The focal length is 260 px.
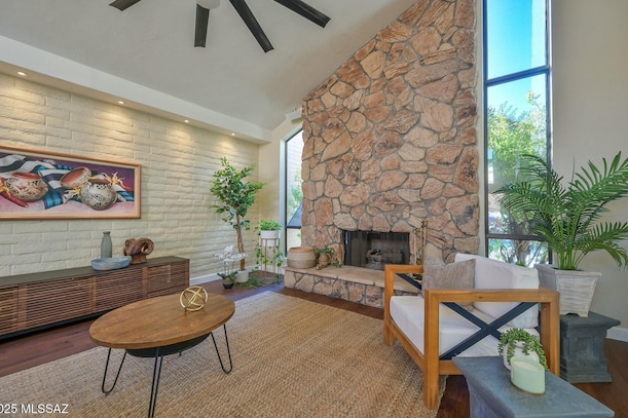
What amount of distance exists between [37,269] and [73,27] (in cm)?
255

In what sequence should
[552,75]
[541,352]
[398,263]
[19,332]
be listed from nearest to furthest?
[541,352]
[19,332]
[552,75]
[398,263]

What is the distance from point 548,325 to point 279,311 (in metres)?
2.36

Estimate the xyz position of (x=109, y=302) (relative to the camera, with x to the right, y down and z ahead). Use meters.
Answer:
(-2.29, 1.05, 2.86)

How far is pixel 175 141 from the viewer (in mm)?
3993

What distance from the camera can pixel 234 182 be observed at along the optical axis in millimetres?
4281

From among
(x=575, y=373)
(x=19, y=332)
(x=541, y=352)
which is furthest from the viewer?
(x=19, y=332)

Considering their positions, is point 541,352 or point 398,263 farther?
point 398,263

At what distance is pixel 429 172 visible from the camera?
132 inches

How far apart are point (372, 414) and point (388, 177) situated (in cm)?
279

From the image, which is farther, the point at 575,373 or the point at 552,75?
the point at 552,75

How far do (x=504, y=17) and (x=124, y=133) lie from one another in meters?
5.04

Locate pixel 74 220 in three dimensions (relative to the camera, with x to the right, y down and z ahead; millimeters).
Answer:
(-2838, 134, 3023)

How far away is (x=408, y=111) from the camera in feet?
11.6

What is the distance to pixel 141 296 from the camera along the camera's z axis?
3142 millimetres

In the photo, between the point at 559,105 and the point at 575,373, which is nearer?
the point at 575,373

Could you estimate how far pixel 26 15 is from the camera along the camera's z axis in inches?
91.8

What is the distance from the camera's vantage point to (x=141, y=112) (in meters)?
3.61

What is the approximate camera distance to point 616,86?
2427 millimetres

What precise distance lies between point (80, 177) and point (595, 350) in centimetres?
513

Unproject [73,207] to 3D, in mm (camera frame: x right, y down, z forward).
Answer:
(-2842, -12, 3014)

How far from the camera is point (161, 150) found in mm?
3841

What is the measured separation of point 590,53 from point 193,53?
420 cm
